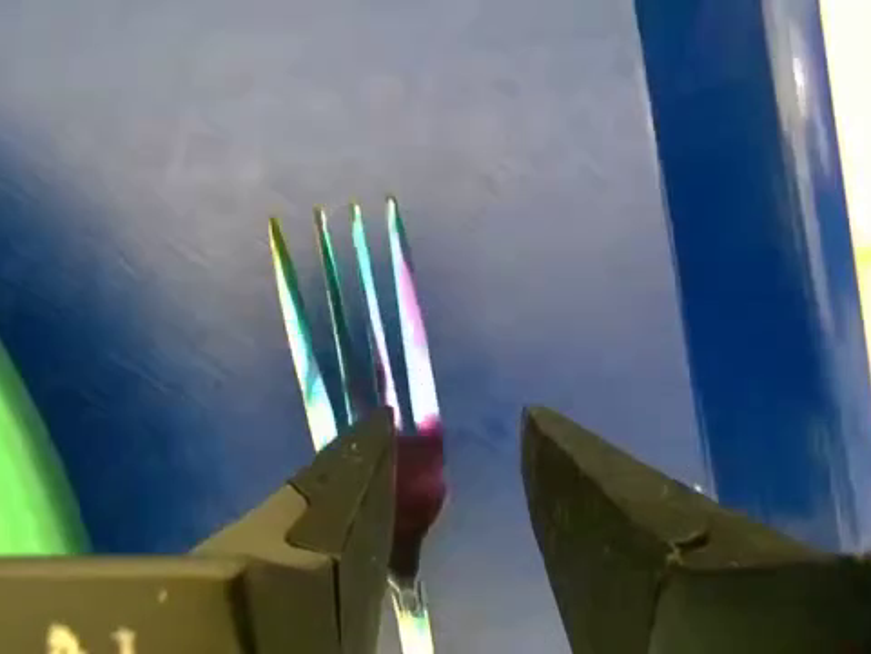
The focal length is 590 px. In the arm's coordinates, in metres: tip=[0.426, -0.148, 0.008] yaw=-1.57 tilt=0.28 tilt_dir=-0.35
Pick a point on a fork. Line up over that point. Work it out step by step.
Fork: at (365, 391)
Where the gripper would land: (444, 415)
Error right in the image ≈ -0.017 m
Error up in the image ≈ 0.005 m
Image right, in the arm's axes = (cos(yaw), sin(yaw)) = (cos(-1.57), sin(-1.57)) = (0.001, -1.000)
Image up, in the arm's axes = (-sin(yaw), cos(yaw)) = (1.000, 0.001)
Move = error right · image right + error up · image up = -0.017 · (0.001, -1.000) + 0.005 · (1.000, 0.001) = (0.005, 0.017) m
Target = tip + move = (0.426, -0.148) + (0.005, 0.017) = (0.431, -0.131) m
Length of the move = √(0.005² + 0.017²) = 0.018 m
Already lined up (within 0.02 m)? 0.018 < 0.02, so yes
